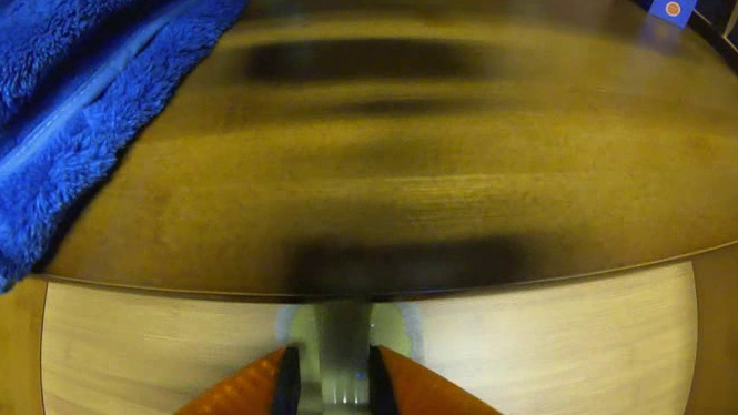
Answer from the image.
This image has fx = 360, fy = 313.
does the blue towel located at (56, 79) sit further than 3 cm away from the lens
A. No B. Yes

B

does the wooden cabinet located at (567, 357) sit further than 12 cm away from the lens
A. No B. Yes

B

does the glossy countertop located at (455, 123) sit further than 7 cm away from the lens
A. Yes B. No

A

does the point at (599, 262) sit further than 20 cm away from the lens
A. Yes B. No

B

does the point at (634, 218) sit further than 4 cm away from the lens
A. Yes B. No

A

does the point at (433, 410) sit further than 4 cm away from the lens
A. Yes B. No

A

